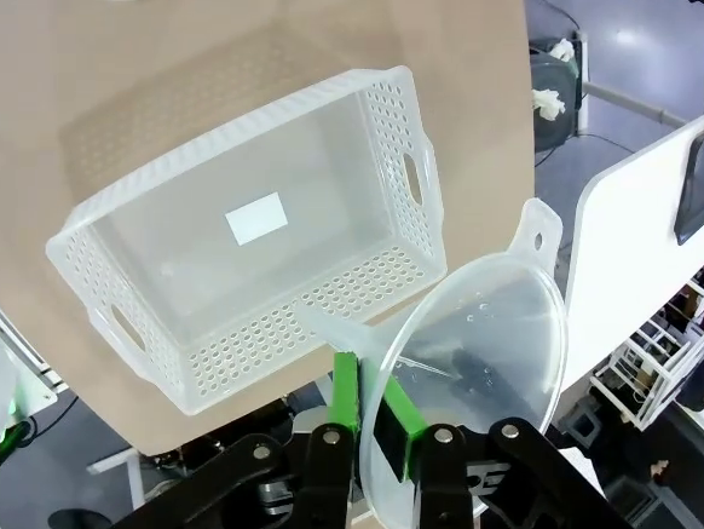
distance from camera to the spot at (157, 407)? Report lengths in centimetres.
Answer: 44.5 cm
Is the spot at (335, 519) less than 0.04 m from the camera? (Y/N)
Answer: N
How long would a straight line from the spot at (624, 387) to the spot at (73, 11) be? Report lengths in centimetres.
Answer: 387.7 cm
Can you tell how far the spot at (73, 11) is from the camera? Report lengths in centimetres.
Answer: 23.6 cm
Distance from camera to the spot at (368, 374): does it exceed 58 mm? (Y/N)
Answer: Y
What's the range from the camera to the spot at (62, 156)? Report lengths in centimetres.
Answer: 28.5 cm
